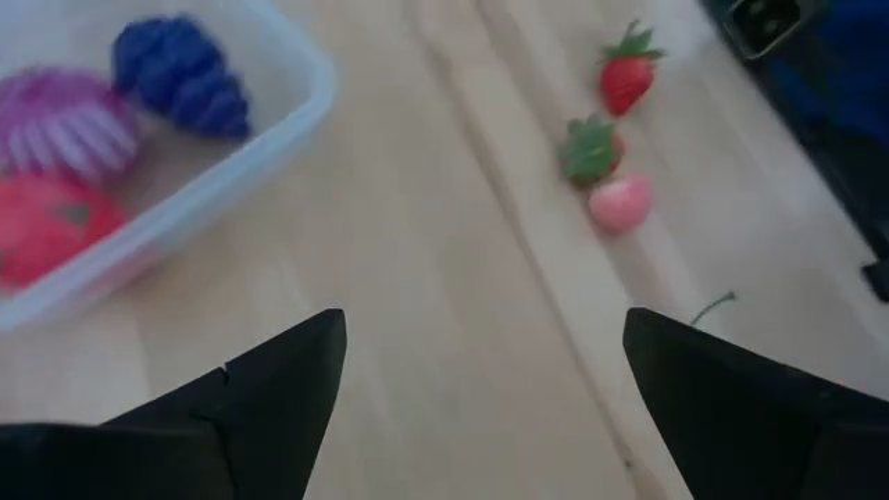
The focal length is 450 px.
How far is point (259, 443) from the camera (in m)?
0.07
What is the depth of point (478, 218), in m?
0.25
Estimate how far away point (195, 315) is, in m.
0.21
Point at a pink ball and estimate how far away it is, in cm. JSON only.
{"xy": [621, 196], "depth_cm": 24.6}
